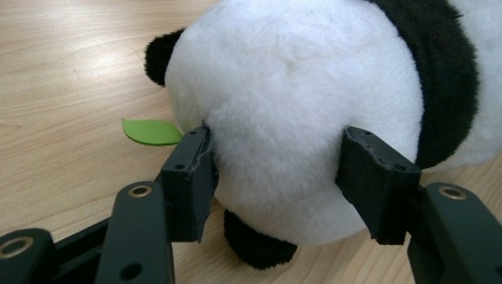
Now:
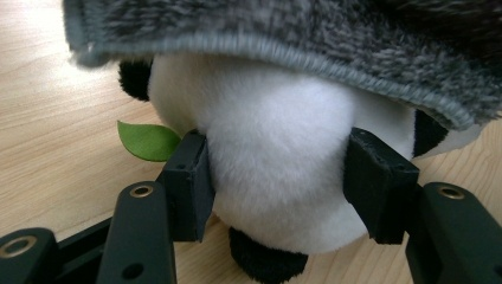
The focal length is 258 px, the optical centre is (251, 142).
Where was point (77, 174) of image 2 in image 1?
[114, 151]
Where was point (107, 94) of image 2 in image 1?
[140, 82]
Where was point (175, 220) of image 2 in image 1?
on the gripper
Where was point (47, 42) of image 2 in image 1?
[89, 34]
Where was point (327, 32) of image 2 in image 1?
moved
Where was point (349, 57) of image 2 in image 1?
moved
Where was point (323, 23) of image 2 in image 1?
moved
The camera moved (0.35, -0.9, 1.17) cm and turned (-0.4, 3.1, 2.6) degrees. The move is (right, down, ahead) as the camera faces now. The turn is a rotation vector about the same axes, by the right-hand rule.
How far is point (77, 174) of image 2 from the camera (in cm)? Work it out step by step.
In image 1: (114, 151)
Lens distortion: small
Corrected for the turn = (114, 151) rotated by (0.4, -3.1, -2.6) degrees = (96, 156)
Disparity in x = 96 − 77 = 19 px
Pixels from centre = 96 − 251 = -155 px
Depth = (focal length × move right − pixels from centre × move ahead) / disparity = (258 × 0.35 − (-155) × 1.17) / 19 = (90.3 − (-181.35)) / 19 = 271.65 / 19 = 14.3 cm
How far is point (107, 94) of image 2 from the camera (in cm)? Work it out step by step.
In image 1: (140, 82)
Lens distortion: small
Corrected for the turn = (140, 82) rotated by (0.4, -3.1, -2.6) degrees = (120, 84)
Disparity in x = 120 − 107 = 13 px
Pixels from centre = 120 − 251 = -131 px
Depth = (focal length × move right − pixels from centre × move ahead) / disparity = (258 × 0.35 − (-131) × 1.17) / 13 = (90.3 − (-153.27)) / 13 = 243.57 / 13 = 18.7 cm
